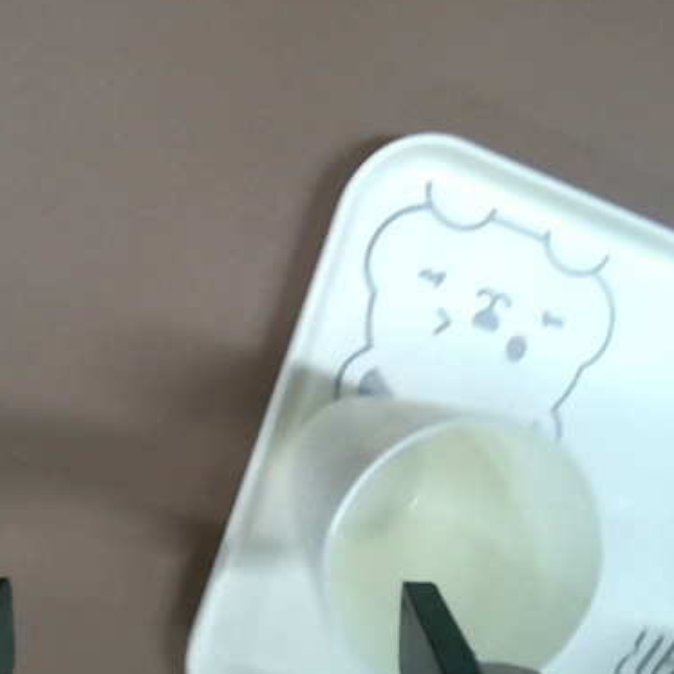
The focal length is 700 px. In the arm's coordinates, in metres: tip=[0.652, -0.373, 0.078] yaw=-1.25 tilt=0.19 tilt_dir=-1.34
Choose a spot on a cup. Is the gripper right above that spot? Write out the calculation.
Cup: at (459, 541)
Going straight down, the gripper lands at: (175, 513)
Gap right in the image ≈ 0.104 m
Gap up in the image ≈ -0.018 m
Image right, in the arm's axes = (cos(yaw), sin(yaw)) = (cos(-1.25), sin(-1.25)) = (0.315, -0.949)
Image up, in the arm's axes = (-sin(yaw), cos(yaw)) = (0.949, 0.315)
Move = gap right × image right + gap up × image up = 0.104 × (0.315, -0.949) + (-0.018) × (0.949, 0.315) = (0.016, -0.104) m
New position = tip + move = (0.652, -0.373) + (0.016, -0.104) = (0.668, -0.477) m
Distance to move = √(0.016² + (-0.104)²) = 0.105 m
Lined up (within 0.02 m)? 0.105 ≥ 0.02, so no
